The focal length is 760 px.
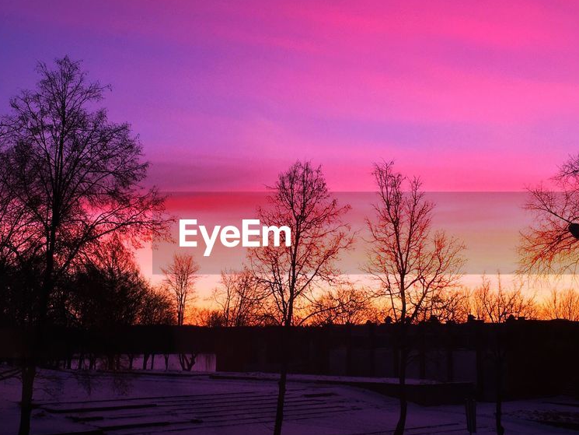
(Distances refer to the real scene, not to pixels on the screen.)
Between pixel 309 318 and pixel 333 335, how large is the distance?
52.5 meters

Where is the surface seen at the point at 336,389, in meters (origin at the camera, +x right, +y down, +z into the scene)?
(3.57, 12.93, 56.89)

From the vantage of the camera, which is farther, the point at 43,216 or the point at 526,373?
the point at 526,373

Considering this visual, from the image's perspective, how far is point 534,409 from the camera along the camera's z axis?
1999 inches

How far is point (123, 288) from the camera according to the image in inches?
1026

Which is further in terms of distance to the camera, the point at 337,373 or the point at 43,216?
the point at 337,373

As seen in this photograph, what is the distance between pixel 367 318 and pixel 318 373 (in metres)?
51.3

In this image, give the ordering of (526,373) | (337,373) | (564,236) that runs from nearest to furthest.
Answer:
(564,236), (526,373), (337,373)

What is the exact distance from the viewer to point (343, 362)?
7888cm

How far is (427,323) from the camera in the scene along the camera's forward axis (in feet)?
94.5

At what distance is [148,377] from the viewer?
6819 centimetres

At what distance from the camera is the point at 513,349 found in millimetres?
57017

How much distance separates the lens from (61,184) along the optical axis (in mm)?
24851

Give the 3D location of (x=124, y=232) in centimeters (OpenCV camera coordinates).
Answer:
(-552, 50, 2554)

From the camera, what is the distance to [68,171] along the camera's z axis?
25.0m

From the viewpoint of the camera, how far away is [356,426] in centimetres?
4368

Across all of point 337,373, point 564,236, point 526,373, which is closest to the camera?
point 564,236

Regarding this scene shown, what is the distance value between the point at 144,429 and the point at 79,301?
16.9m

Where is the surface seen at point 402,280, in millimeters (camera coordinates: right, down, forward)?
(4247, 2358, 28316)

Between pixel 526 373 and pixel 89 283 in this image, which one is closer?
pixel 89 283

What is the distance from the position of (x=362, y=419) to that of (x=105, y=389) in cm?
1840

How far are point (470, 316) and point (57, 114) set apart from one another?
110 feet

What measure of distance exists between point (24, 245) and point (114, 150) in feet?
14.8
